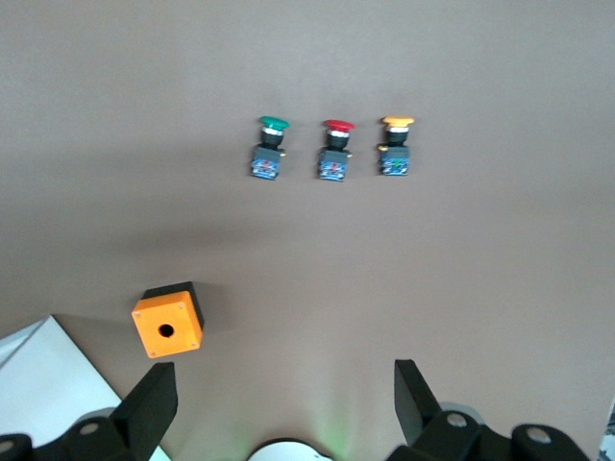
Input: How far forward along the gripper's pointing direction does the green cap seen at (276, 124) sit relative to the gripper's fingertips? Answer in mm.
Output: 326 mm
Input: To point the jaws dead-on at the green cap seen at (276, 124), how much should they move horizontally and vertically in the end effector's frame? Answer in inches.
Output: left by 1.1 in, then up by 6.3 in
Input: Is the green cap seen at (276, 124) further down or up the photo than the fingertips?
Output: up
